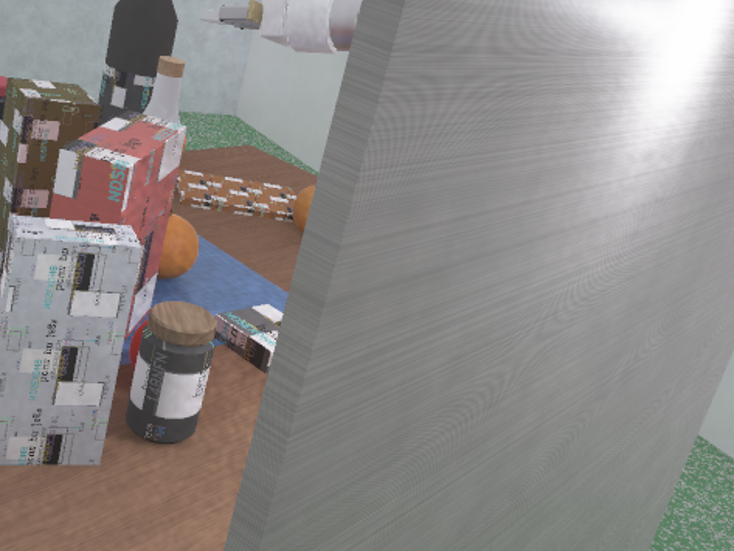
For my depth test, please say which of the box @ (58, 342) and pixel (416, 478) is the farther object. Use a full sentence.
Between the box @ (58, 342) and pixel (416, 478), the greater distance from the camera belongs to the box @ (58, 342).
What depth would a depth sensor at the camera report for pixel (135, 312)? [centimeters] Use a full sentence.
The camera is separated from pixel (135, 312) by 102.6 cm.
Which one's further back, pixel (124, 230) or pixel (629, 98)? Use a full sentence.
Of the pair pixel (124, 230) and pixel (629, 98), the one farther out is pixel (124, 230).
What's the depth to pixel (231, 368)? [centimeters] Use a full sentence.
The z-distance from the camera to pixel (231, 368) is 102.0 cm.
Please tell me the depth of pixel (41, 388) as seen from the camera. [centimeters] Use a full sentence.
The z-distance from the camera to pixel (41, 388) is 76.5 cm.
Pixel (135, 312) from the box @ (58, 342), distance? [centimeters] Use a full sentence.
Pixel (135, 312) and the box @ (58, 342) sit about 27.2 cm from each other.
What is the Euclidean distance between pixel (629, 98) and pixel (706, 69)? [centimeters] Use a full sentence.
Taking depth into account, pixel (629, 98) and pixel (706, 69) are 14.4 cm apart.
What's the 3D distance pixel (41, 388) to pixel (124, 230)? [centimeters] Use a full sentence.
The straight-line distance between pixel (41, 388) and pixel (124, 230) is 13.4 cm.
